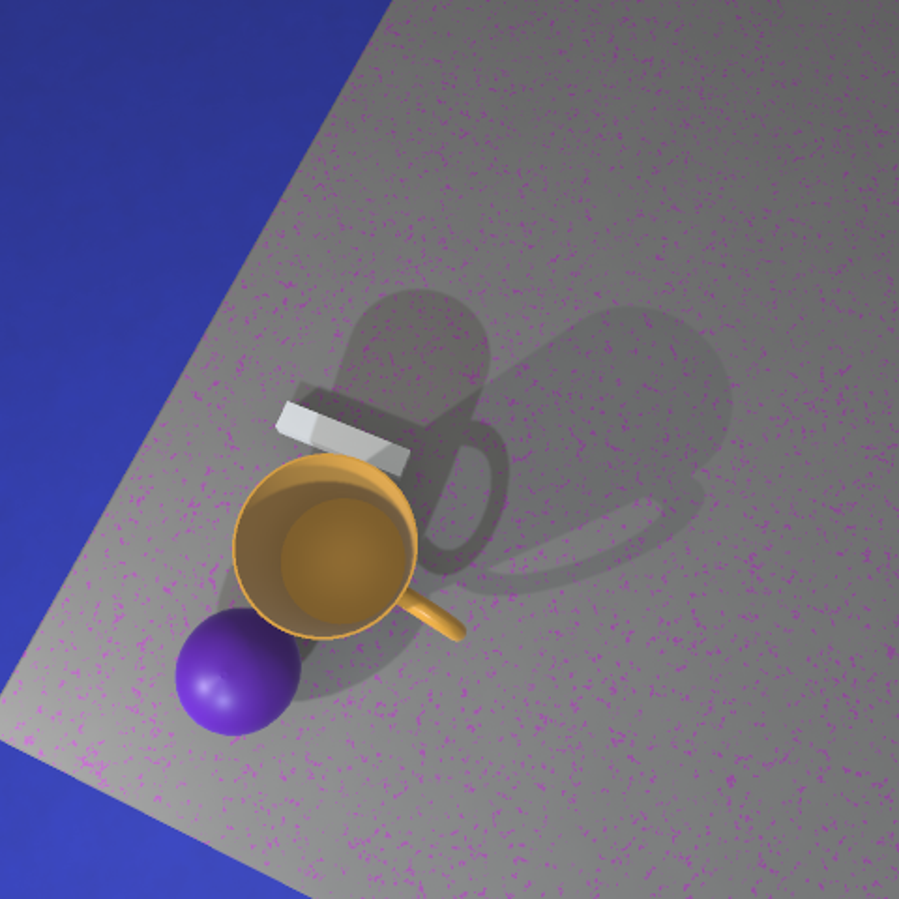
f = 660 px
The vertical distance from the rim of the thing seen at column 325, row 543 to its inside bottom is 0.098 metres.
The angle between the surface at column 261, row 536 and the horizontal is 88 degrees.
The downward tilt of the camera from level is 75 degrees.
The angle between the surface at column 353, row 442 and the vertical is 90 degrees.
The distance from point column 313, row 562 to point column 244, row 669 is 0.086 metres.
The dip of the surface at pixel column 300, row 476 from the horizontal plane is 89 degrees.
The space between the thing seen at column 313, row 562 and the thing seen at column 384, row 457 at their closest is 0.019 metres.
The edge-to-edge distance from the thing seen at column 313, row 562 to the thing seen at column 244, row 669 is 0.006 metres.
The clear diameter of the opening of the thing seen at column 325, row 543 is 0.084 metres.
